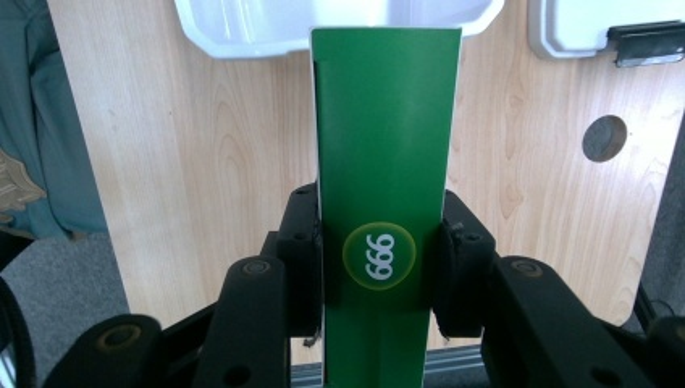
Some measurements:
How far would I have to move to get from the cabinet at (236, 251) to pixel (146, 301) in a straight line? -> not in the image
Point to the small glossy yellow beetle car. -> not found
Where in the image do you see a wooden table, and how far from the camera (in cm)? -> (225, 146), 33.0 cm
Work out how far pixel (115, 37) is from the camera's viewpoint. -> 29.4 cm
